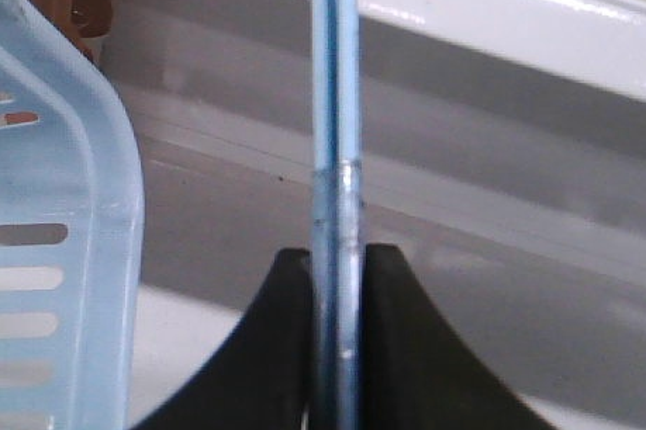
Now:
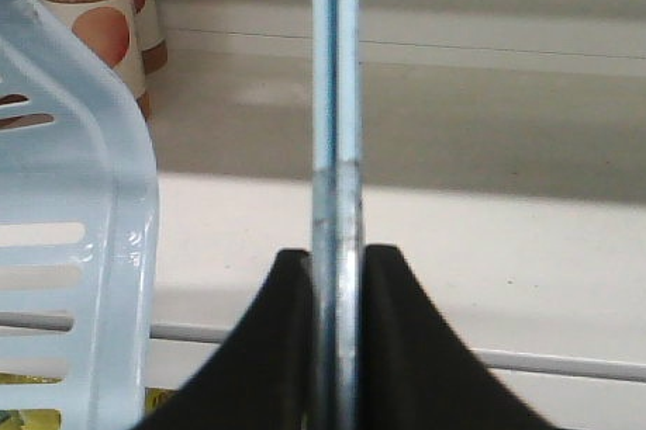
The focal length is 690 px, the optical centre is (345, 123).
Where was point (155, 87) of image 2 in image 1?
hidden
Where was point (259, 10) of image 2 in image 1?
[194, 106]
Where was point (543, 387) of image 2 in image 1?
out of view
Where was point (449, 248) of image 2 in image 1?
hidden
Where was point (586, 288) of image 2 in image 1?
out of view
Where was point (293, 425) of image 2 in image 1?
on the gripper
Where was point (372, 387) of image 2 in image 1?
on the gripper
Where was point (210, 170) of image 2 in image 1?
hidden
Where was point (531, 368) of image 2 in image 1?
out of view
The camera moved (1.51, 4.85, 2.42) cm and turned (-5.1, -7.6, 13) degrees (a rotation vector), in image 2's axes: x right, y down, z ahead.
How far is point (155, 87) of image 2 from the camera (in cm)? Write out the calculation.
Same point in image 1: hidden, so can't triangulate
Estimated depth ≈ 55.1 cm
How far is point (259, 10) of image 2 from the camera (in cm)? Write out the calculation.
Same point in image 1: (194, 106)
Lens distortion: small
Corrected for the turn = (194, 106) rotated by (5.1, 7.6, -13) degrees = (280, 69)
Shift in y = 69 - 10 = 59 px
Pixels from centre = 69 - 123 = -54 px
Depth = (focal length * move down - pixels from centre * move ahead) / shift = (690 * 4.85 - (-54) * 2.42) / 59 = (3346.5 - (-130.68)) / 59 = 3477.18 / 59 = 58.9 cm
